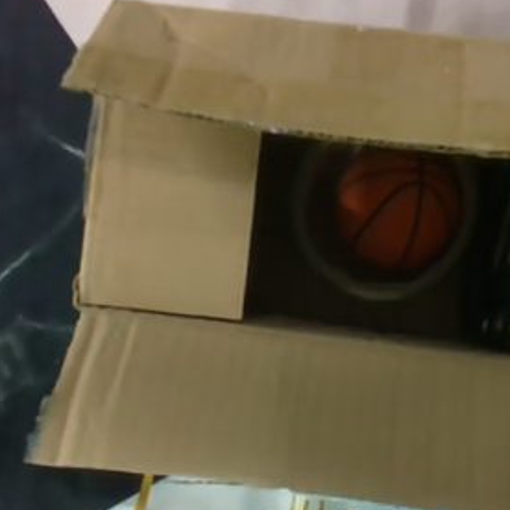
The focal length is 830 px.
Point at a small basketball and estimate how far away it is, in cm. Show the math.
Location: (398, 204)
Endpoints: (336, 205), (461, 216)
Span in pixels = sqrt((461 - 336)^2 + (216 - 205)^2) = 125 px
True span ≈ 5.7 cm
Distance from the camera = focal length * true span / span in pixels = 830 * 5.7 / 125 = 37.8 cm
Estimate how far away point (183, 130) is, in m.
0.292
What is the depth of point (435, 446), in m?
0.286
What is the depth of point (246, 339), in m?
0.291
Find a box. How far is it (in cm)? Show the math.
Location: (206, 390)
Endpoints: (343, 496), (404, 33)
Span in pixels = sqrt((404 - 343)^2 + (496 - 33)^2) = 467 px
True span ≈ 16.0 cm
Distance from the camera = focal length * true span / span in pixels = 830 * 16.0 / 467 = 28.4 cm
